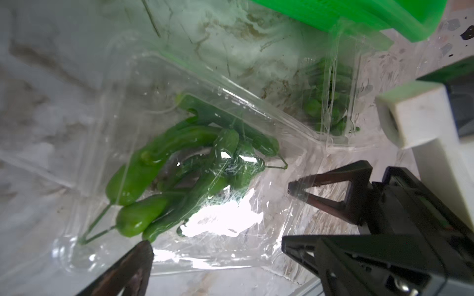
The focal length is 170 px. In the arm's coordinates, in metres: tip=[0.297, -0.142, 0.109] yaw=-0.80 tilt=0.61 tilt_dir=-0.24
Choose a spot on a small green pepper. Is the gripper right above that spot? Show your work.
Small green pepper: at (211, 183)
Going straight down, the gripper lands at: (202, 206)
Error right in the image: about 0.008 m
Error up in the image: about 0.019 m
Image right, in the arm's axes = (cos(yaw), sin(yaw)) = (cos(-0.80), sin(-0.80)) = (0.697, -0.717)
Image up, in the arm's axes = (-sin(yaw), cos(yaw)) = (0.717, 0.697)
Move = error right * image right + error up * image up = 0.008 * (0.697, -0.717) + 0.019 * (0.717, 0.697) = (0.019, 0.008) m
New position = tip + move = (0.297, -0.142) + (0.019, 0.008) = (0.316, -0.134) m
Distance to move = sqrt(0.019^2 + 0.008^2) = 0.021 m
Lined up (within 0.02 m)? 0.021 >= 0.02, so no
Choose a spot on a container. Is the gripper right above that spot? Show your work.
Container: at (234, 231)
Going straight down, the gripper lands at: (202, 206)
Error right in the image: about 0.057 m
Error up in the image: about -0.065 m
Image right, in the arm's axes = (cos(yaw), sin(yaw)) = (cos(-0.80), sin(-0.80)) = (0.697, -0.717)
Image up, in the arm's axes = (-sin(yaw), cos(yaw)) = (0.717, 0.697)
Move = error right * image right + error up * image up = 0.057 * (0.697, -0.717) + (-0.065) * (0.717, 0.697) = (-0.007, -0.086) m
New position = tip + move = (0.297, -0.142) + (-0.007, -0.086) = (0.290, -0.228) m
Distance to move = sqrt((-0.007)^2 + (-0.086)^2) = 0.086 m
Lined up (within 0.02 m)? 0.086 >= 0.02, so no
